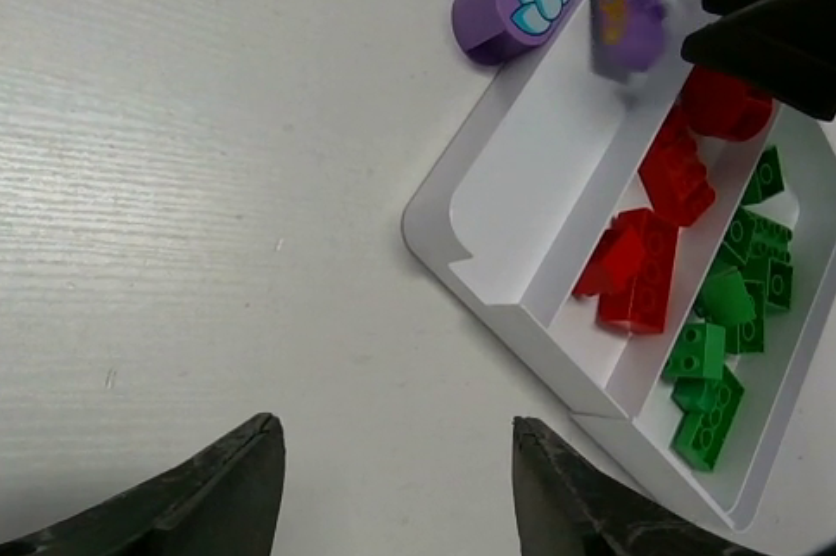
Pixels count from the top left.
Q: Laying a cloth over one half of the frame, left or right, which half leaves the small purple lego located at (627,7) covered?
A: right
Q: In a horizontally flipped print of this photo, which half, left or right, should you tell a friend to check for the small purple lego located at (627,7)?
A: left
